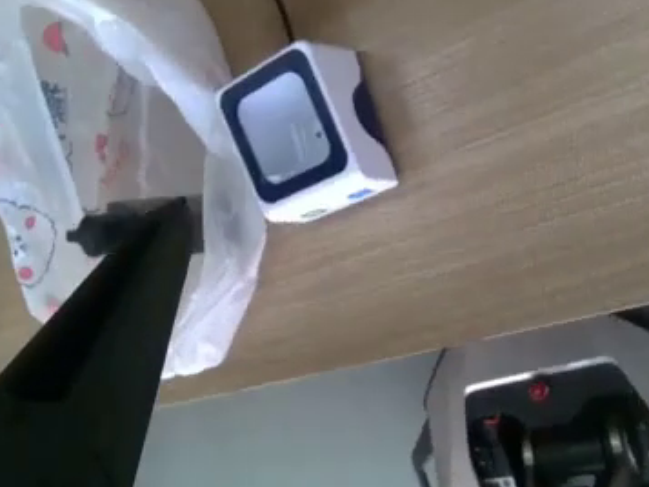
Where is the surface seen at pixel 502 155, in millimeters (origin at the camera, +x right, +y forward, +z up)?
(120, 388, 59)

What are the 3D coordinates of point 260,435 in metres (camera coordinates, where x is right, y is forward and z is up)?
(-0.160, 1.571, -0.501)

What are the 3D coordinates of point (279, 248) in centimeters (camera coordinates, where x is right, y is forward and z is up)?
(-3.6, 50.6, -0.3)

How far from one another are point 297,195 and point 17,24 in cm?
25.4

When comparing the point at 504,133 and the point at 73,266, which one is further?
the point at 73,266

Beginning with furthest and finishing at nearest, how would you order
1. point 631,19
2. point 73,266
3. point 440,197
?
point 73,266 > point 440,197 > point 631,19

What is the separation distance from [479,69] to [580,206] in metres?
0.113

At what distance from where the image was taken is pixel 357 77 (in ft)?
1.427

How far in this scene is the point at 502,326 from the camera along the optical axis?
0.400 metres

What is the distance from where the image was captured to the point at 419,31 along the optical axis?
0.414 metres

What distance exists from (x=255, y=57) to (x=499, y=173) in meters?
0.235

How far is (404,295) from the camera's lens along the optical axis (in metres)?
0.442

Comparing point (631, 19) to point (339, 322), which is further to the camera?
point (339, 322)

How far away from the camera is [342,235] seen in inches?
18.39

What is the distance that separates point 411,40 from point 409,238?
0.465 feet

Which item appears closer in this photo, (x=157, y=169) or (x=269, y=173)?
(x=269, y=173)

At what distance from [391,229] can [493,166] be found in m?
0.091

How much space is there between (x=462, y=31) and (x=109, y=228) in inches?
11.30

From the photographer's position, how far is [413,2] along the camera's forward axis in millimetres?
414

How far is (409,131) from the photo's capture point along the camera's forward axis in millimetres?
425

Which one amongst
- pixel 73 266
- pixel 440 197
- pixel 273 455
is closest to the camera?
pixel 440 197

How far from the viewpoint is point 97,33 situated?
482mm

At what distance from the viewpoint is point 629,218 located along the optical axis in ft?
1.138
